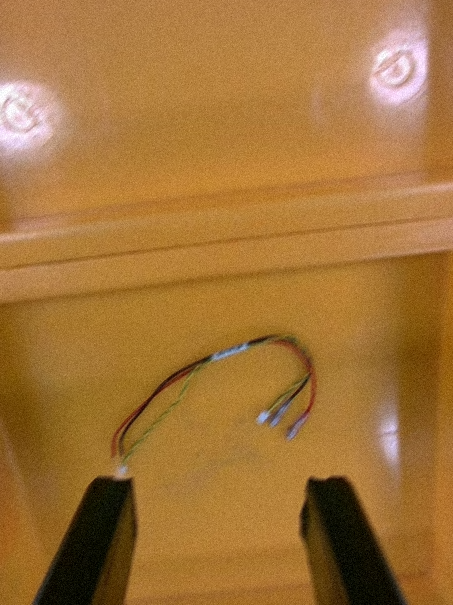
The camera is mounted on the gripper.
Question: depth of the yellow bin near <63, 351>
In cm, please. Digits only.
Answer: 24.7

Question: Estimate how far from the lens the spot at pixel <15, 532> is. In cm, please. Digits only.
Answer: 26.7

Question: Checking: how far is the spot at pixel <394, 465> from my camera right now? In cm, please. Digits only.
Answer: 27.9

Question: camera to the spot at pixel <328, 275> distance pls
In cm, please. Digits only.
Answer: 23.9

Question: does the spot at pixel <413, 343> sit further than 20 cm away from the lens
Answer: yep

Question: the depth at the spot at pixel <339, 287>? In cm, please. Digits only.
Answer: 24.2

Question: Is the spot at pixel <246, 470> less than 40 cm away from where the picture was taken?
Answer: yep

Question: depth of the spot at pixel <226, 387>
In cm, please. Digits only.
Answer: 25.7

